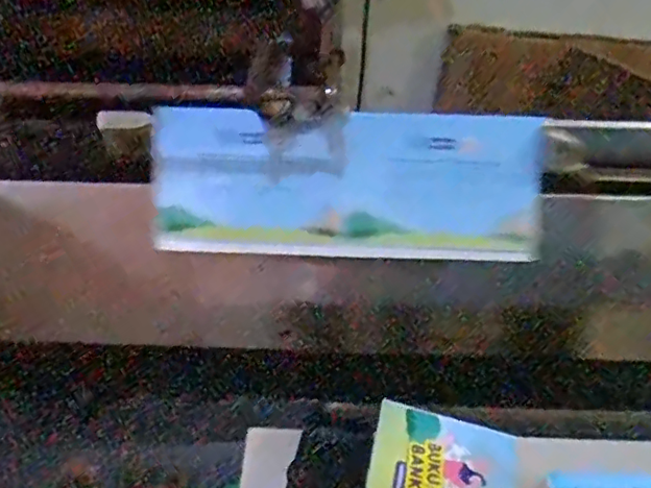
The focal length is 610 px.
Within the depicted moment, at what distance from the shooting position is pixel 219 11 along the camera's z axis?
19.15 inches

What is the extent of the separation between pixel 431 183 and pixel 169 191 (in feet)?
0.71

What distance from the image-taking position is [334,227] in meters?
0.51

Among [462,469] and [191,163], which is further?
[191,163]

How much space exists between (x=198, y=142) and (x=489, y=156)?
9.26 inches

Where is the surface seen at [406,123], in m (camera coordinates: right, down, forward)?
(0.065, -0.097, 0.491)

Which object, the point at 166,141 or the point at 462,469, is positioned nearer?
the point at 462,469

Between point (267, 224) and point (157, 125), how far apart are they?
0.397 ft

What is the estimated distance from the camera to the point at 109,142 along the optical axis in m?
0.51

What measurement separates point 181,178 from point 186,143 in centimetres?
2.9

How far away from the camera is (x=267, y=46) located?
482 mm

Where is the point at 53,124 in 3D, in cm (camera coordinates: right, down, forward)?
(-22.5, -9.9, 50.5)

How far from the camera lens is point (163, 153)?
0.50 meters

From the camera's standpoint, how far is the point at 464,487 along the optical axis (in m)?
0.44

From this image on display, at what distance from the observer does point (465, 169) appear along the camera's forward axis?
494 millimetres

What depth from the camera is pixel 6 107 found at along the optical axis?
1.636 feet

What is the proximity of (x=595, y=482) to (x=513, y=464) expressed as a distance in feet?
0.26

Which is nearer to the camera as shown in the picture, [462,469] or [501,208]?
[462,469]

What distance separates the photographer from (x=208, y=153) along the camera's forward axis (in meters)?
0.50

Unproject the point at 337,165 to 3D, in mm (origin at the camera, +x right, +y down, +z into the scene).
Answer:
(10, -64, 495)

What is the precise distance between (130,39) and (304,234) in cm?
21.0
